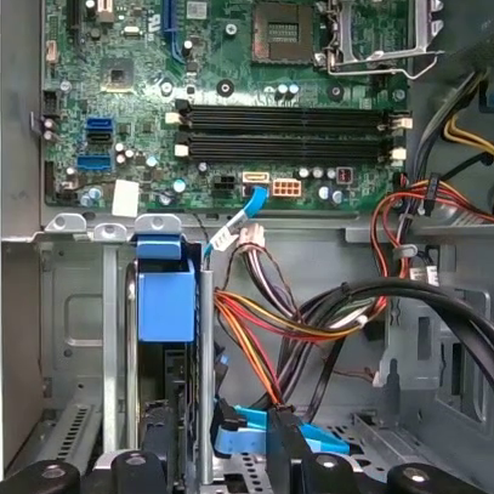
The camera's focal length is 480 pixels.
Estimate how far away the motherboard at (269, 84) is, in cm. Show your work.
True span ≈ 24.5 cm
Opposite edges: (43, 84), (407, 84)
Apparent span = 407 − 43 = 364 px
Distance from the camera = focal length × true span / apparent span = 480 × 24.5 / 364 = 32.3 cm
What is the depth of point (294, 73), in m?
0.323
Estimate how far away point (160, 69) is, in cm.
31.8
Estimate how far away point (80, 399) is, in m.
0.332
